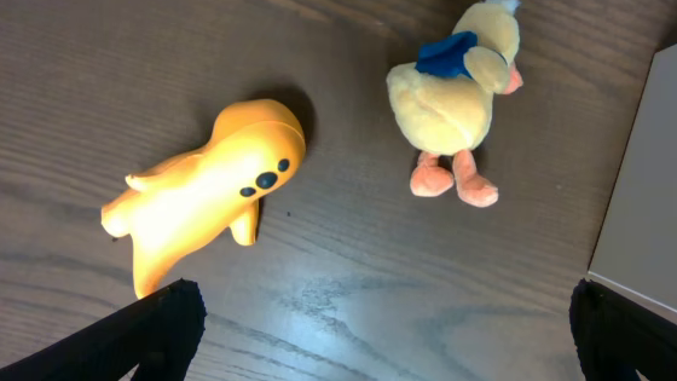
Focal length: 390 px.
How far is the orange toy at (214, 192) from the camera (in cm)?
24.7
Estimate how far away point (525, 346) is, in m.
0.31
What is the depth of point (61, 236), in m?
0.30
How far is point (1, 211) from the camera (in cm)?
30.3
